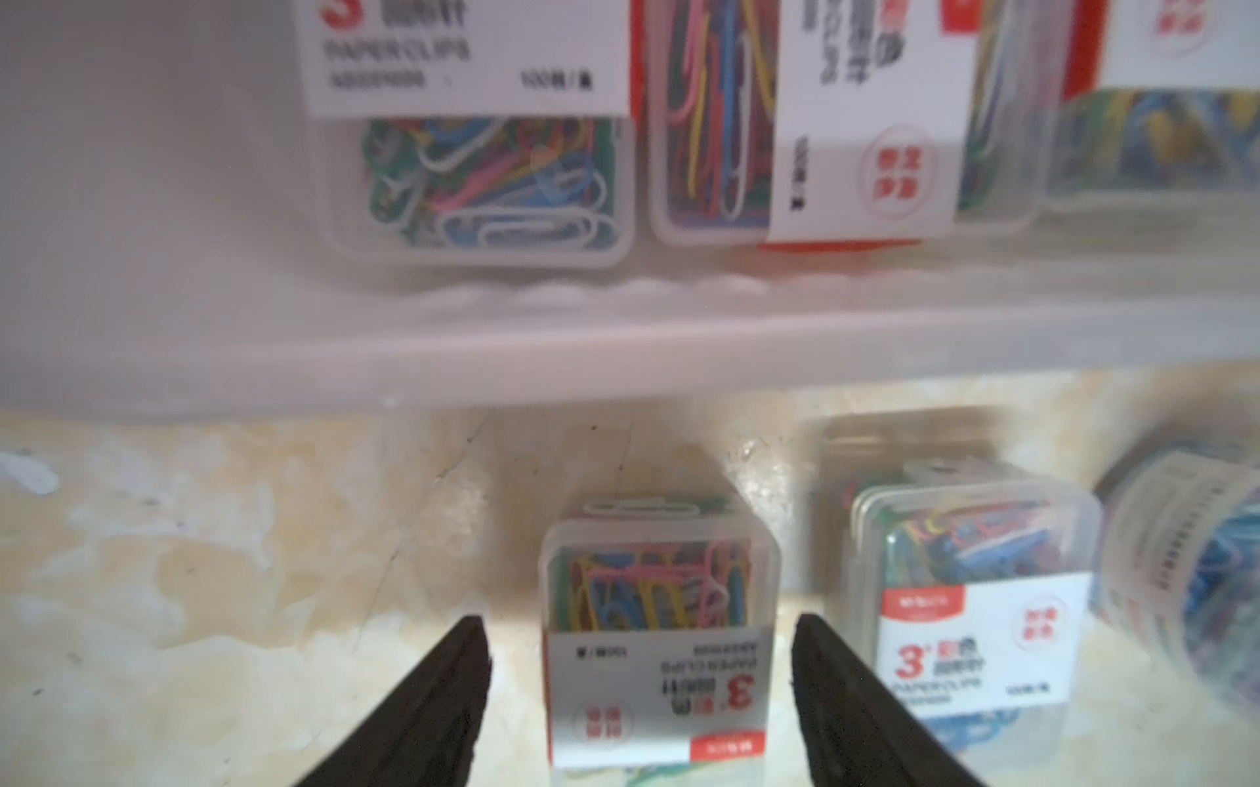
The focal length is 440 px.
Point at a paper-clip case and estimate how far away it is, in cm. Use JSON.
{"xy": [661, 580], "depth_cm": 9.5}
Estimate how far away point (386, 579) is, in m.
0.11
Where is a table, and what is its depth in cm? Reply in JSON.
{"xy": [205, 580], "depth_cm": 10.8}
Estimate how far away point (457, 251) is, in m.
0.08
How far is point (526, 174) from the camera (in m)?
0.07
